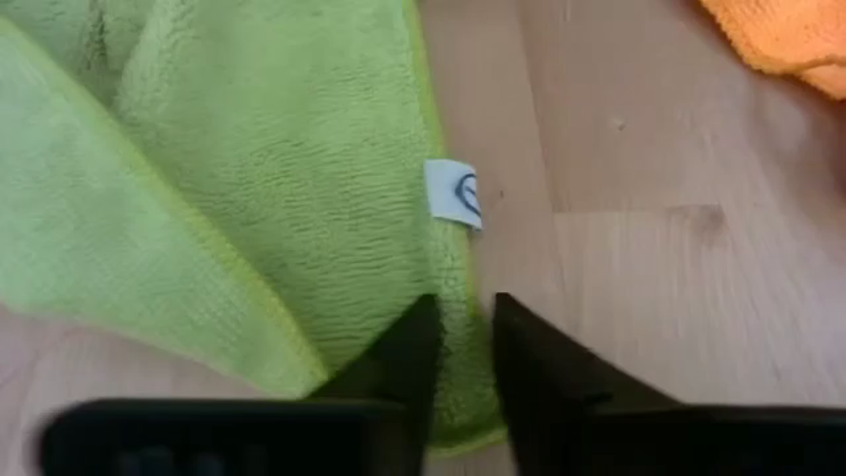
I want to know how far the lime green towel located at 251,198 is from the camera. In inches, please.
4.7

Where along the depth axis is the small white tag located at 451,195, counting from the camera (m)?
0.110

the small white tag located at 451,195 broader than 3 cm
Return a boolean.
False

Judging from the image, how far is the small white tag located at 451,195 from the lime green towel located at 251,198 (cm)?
5.6

